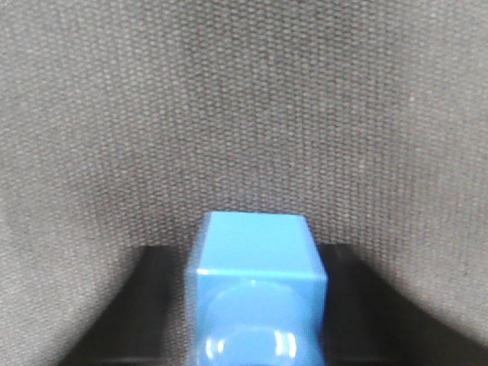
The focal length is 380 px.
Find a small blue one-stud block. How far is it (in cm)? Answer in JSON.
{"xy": [256, 277], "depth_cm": 8.2}
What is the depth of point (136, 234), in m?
0.13
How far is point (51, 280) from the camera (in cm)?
13.5
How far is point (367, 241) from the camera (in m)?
0.12
